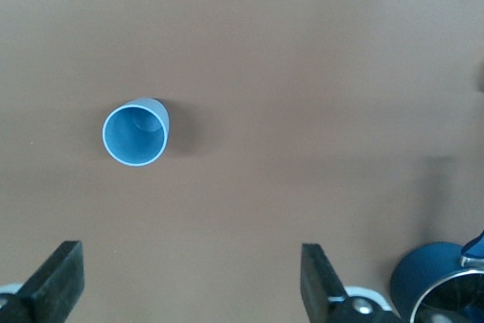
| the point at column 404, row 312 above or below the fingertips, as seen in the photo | below |
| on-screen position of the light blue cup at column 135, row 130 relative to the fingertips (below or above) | above |
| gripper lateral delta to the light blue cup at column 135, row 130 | left by 110 mm |
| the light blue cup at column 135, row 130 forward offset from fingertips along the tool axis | 388 mm |
